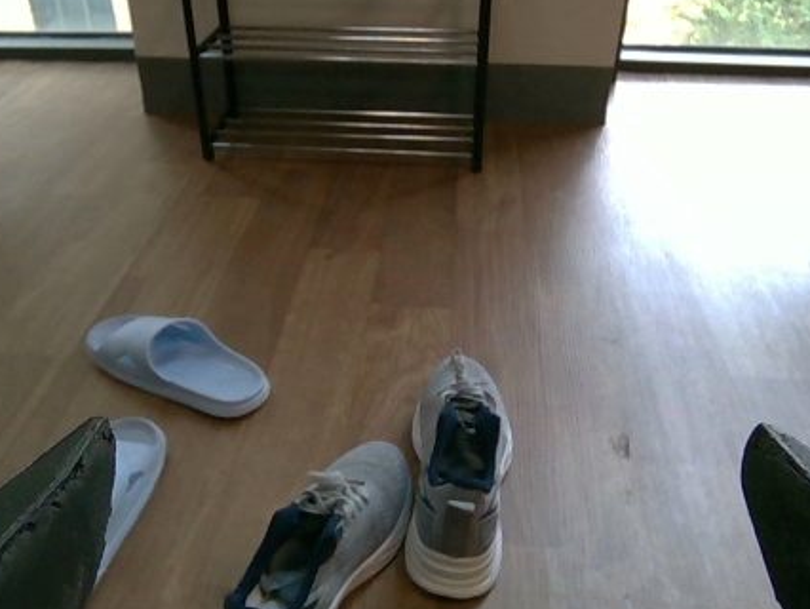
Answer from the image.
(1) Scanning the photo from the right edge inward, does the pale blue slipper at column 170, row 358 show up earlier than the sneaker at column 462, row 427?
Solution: no
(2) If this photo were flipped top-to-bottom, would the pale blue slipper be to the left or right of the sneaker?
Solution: left
